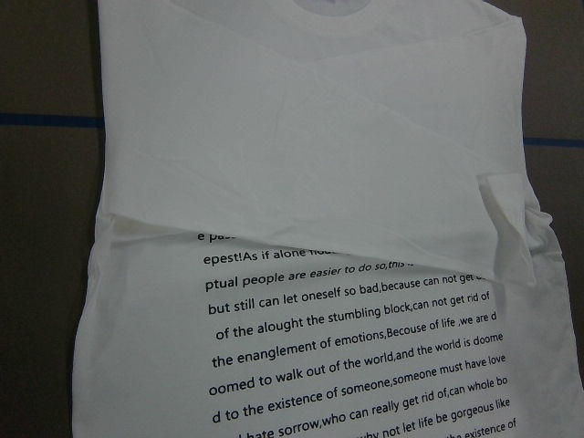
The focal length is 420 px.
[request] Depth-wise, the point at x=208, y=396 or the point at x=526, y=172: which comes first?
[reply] Between the point at x=208, y=396 and the point at x=526, y=172, the lens is nearest to the point at x=208, y=396.
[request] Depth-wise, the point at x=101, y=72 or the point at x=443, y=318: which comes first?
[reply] Between the point at x=101, y=72 and the point at x=443, y=318, the lens is nearest to the point at x=101, y=72.
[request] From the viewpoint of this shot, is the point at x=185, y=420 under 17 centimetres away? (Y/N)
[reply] N.
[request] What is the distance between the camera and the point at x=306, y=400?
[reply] The depth of the point at x=306, y=400 is 38.6 centimetres.
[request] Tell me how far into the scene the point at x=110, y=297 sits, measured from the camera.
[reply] The image puts the point at x=110, y=297 at a depth of 35.1 centimetres.
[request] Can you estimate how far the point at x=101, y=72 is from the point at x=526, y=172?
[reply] Measured point to point, the point at x=526, y=172 and the point at x=101, y=72 are 48.1 centimetres apart.
